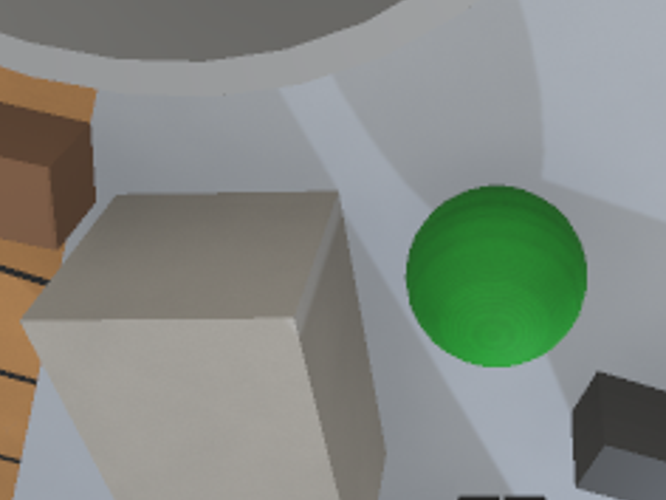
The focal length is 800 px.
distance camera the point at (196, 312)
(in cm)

17.2 centimetres

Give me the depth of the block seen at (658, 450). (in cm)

20.2 centimetres

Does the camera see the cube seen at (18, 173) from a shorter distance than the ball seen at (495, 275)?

no

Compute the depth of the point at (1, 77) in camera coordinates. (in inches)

8.1 inches

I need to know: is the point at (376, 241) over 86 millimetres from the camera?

yes

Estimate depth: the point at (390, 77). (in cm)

18.4 centimetres

